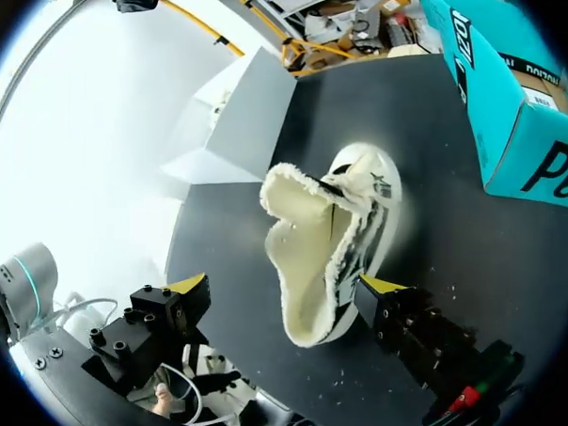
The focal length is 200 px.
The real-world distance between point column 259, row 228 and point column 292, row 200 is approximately 18.9 centimeters.
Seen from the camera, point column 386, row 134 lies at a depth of 25.0 centimeters.
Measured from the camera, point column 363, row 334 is 19.6 centimeters away.
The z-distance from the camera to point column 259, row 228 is 36.3 centimeters.
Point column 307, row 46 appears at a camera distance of 153.8 centimeters.
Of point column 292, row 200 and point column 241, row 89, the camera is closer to point column 292, row 200.
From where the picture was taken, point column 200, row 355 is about 145.6 centimeters away.
